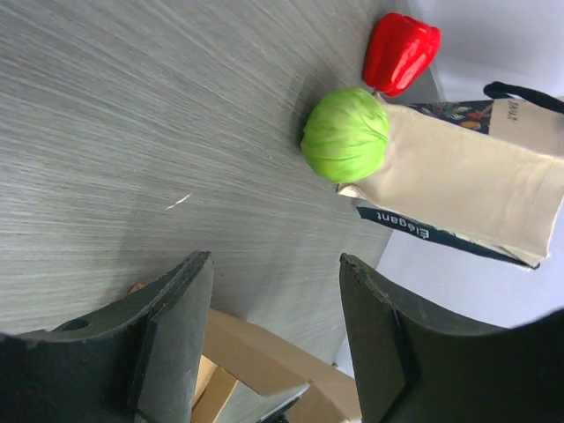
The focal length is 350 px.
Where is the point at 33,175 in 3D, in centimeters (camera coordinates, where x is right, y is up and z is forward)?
(-13.9, 2.1, 19.1)

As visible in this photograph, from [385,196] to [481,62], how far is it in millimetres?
325

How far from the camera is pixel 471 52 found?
22.16 inches

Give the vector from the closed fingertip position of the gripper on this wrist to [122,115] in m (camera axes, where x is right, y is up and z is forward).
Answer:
(-0.098, 0.080, 0.068)

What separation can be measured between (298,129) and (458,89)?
1.609ft

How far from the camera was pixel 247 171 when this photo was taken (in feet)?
1.095

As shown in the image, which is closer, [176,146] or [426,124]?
[176,146]

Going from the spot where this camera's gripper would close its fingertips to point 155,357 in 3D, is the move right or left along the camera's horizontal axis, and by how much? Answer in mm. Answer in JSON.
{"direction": "left", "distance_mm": 25}

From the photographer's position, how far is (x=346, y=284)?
125mm

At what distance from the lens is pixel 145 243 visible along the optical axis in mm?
271

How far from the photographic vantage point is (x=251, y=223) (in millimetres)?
372

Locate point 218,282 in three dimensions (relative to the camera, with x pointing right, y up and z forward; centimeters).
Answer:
(-6.8, -7.3, 36.7)

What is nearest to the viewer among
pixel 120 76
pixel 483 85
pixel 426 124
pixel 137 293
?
pixel 137 293

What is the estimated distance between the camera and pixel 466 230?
1.387 ft

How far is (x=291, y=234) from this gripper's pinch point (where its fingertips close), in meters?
0.302

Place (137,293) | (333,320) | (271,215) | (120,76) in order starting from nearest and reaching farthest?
(137,293) → (120,76) → (271,215) → (333,320)

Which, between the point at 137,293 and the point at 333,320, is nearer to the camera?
the point at 137,293

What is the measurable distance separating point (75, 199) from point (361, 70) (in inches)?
13.98

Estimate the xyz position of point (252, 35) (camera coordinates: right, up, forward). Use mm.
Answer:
(-24, 142, 274)

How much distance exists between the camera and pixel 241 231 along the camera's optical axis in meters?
0.365

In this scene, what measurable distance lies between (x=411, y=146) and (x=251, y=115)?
0.260m

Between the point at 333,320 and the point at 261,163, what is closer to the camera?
the point at 261,163

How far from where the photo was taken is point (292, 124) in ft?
1.186

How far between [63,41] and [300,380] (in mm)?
251

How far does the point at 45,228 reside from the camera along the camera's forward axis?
0.207 metres

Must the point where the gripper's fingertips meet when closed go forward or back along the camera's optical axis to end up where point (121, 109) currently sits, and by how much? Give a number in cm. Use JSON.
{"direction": "forward", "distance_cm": 6.6}

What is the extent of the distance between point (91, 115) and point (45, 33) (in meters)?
0.045
